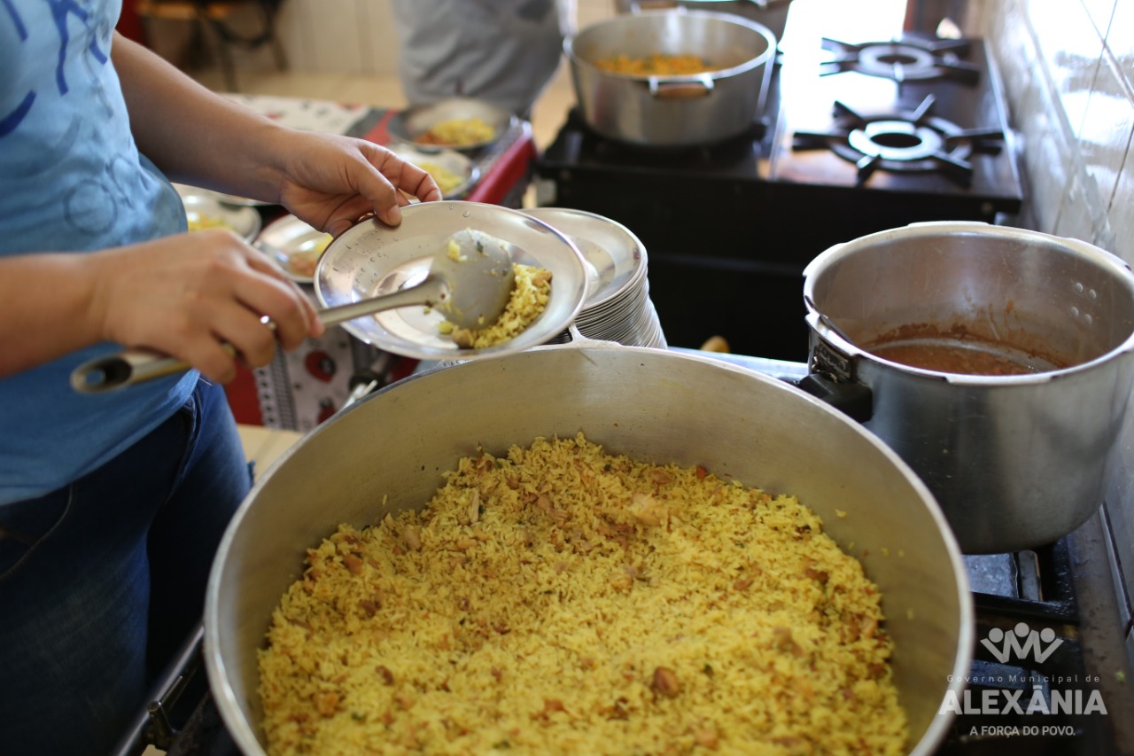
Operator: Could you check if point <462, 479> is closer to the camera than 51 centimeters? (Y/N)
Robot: N.
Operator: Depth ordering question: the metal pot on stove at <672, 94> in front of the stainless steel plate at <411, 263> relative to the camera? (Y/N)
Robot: N.
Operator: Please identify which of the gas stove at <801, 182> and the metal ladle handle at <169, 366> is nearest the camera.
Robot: metal ladle handle
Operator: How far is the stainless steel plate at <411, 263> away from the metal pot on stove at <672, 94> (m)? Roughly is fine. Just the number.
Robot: 0.75
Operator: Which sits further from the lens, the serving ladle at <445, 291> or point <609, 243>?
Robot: point <609, 243>
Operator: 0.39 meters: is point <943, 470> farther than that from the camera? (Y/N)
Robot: Y.
